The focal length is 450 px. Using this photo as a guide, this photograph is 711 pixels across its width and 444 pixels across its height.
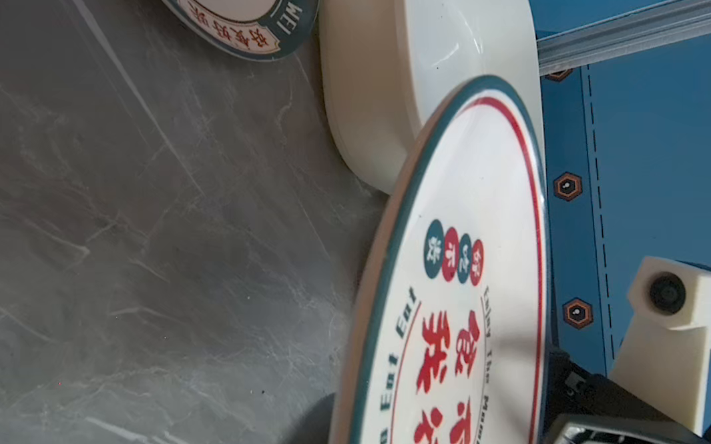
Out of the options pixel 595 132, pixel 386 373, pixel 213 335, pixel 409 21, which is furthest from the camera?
pixel 595 132

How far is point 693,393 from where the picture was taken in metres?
0.233

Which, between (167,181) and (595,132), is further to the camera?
(595,132)

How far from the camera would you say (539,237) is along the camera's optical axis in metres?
0.214

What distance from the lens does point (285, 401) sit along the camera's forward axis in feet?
0.948

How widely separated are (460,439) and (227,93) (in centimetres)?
21.4

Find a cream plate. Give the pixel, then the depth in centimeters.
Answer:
(460,321), 16.8 centimeters

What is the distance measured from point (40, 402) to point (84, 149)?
0.326ft

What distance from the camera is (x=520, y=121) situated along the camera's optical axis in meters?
0.176

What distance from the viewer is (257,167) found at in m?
0.286

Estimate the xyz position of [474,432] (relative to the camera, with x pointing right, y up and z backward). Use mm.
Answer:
(47, -79, -182)

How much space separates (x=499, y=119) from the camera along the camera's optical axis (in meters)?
0.166

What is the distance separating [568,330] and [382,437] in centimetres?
72.5

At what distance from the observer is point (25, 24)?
6.96 inches

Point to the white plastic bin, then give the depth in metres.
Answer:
(404, 7), 0.278 metres

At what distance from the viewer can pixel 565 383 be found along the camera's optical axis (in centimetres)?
27.7

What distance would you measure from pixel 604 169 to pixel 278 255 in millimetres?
652

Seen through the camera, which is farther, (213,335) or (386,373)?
(213,335)

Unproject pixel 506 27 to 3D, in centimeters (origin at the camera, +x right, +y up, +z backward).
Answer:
(21.9, 26.6, -67.0)
